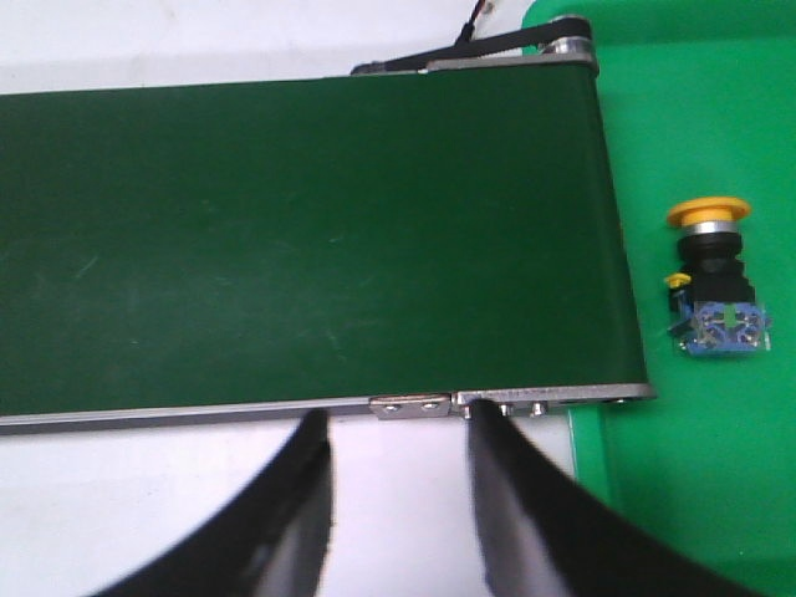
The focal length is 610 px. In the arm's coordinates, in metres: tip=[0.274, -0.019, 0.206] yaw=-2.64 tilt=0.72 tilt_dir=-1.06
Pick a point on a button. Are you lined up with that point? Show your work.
Button: pixel (713, 279)
Where the gripper would land if lowered straight down: (413, 490)
Gap right in the picture: about 0.144 m
Gap up in the picture: about 0.091 m
Picture right, in the arm's axes = (cos(yaw), sin(yaw)) = (cos(-2.64), sin(-2.64)) = (-0.877, -0.481)
Picture up, in the arm's axes = (-sin(yaw), cos(yaw)) = (0.481, -0.877)
Move = gap right * picture right + gap up * picture up = 0.144 * (-0.877, -0.481) + 0.091 * (0.481, -0.877) = (-0.083, -0.149) m
New position = tip + move = (0.274, -0.019) + (-0.083, -0.149) = (0.191, -0.168) m
Length of the move = sqrt((-0.083)^2 + (-0.149)^2) = 0.171 m
Lined up (within 0.02 m)? 0.171 >= 0.02, so no
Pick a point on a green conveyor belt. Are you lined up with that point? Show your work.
Green conveyor belt: pixel (299, 235)
Where the gripper would land if lowered straight down: (413, 490)
Gap right in the picture: about -0.046 m
Gap up in the picture: about 0.101 m
Picture right, in the arm's axes = (cos(yaw), sin(yaw)) = (cos(-2.64), sin(-2.64)) = (-0.877, -0.481)
Picture up, in the arm's axes = (-sin(yaw), cos(yaw)) = (0.481, -0.877)
Move = gap right * picture right + gap up * picture up = -0.046 * (-0.877, -0.481) + 0.101 * (0.481, -0.877) = (0.089, -0.066) m
New position = tip + move = (0.274, -0.019) + (0.089, -0.066) = (0.363, -0.085) m
Length of the move = sqrt(0.089^2 + (-0.066)^2) = 0.111 m
Lined up (within 0.02 m)? 0.111 >= 0.02, so no
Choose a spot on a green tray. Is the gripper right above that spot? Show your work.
Green tray: pixel (695, 113)
Where the gripper would land if lowered straight down: (413, 490)
Gap right in the picture: about 0.167 m
Gap up in the picture: about 0.202 m
Picture right, in the arm's axes = (cos(yaw), sin(yaw)) = (cos(-2.64), sin(-2.64)) = (-0.877, -0.481)
Picture up, in the arm's axes = (-sin(yaw), cos(yaw)) = (0.481, -0.877)
Move = gap right * picture right + gap up * picture up = 0.167 * (-0.877, -0.481) + 0.202 * (0.481, -0.877) = (-0.049, -0.257) m
New position = tip + move = (0.274, -0.019) + (-0.049, -0.257) = (0.225, -0.276) m
Length of the move = sqrt((-0.049)^2 + (-0.257)^2) = 0.262 m
Lined up (within 0.02 m)? 0.262 >= 0.02, so no
